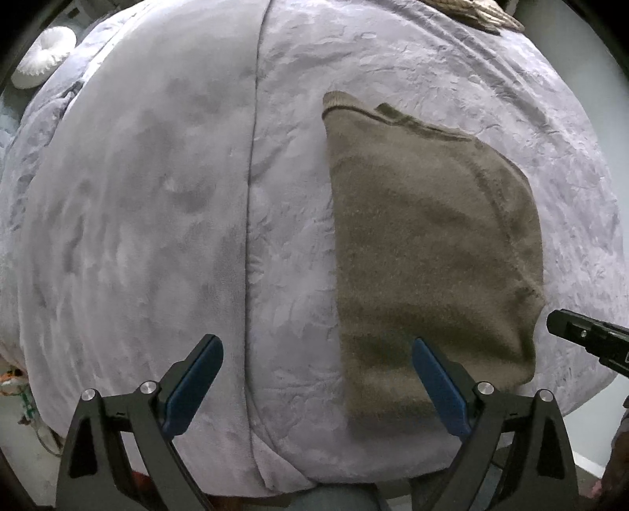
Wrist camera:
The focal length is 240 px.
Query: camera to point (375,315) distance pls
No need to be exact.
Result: ~17 centimeters
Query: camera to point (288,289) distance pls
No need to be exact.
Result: ~22 centimeters
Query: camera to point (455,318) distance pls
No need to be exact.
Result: ~17 centimeters
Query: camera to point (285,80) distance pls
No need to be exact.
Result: ~24 centimeters
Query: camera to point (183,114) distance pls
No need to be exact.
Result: ~21 centimeters
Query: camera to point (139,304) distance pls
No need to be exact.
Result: ~19 centimeters
